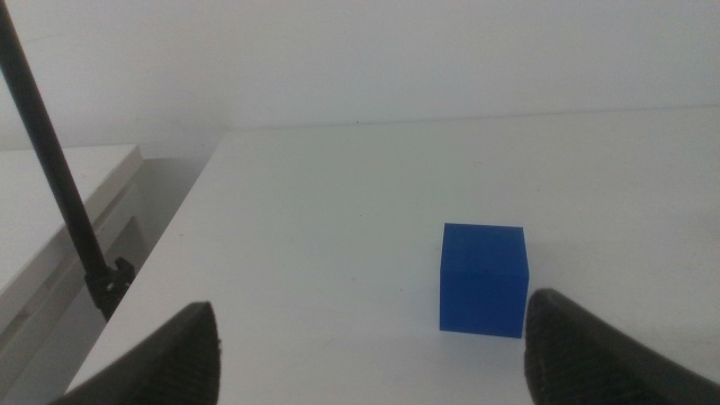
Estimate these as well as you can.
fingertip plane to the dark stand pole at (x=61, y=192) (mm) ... 296
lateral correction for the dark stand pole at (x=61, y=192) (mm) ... left: 249
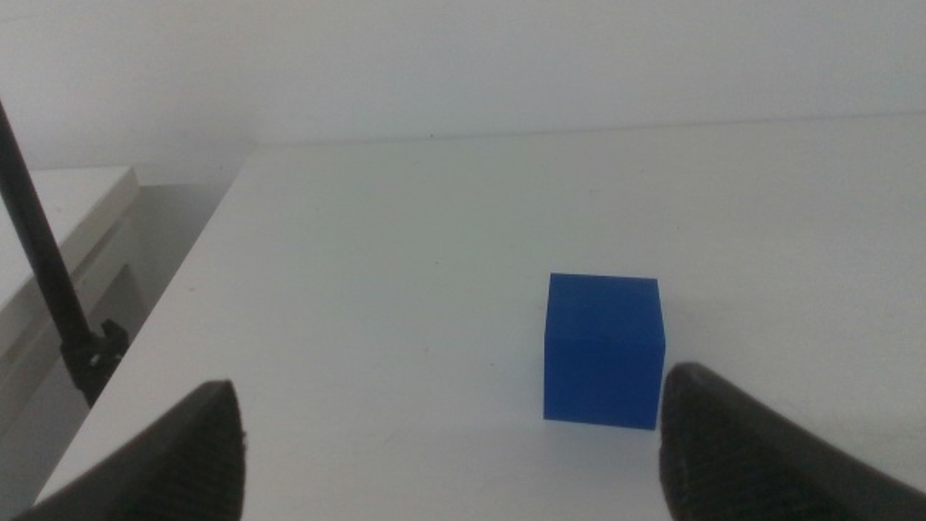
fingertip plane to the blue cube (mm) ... 165
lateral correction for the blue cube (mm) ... right: 70
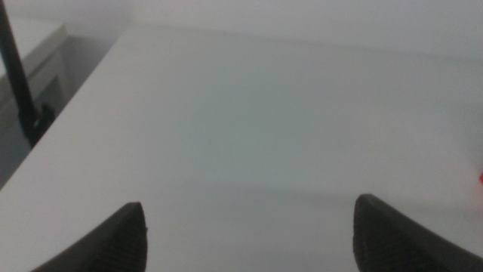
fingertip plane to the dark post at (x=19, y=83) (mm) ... 295
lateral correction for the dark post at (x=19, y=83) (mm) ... left: 263
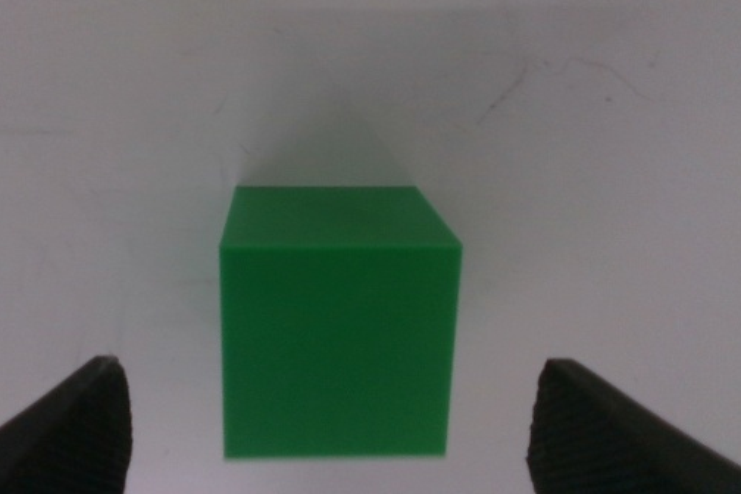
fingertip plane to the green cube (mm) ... 21
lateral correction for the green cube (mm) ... right: 2
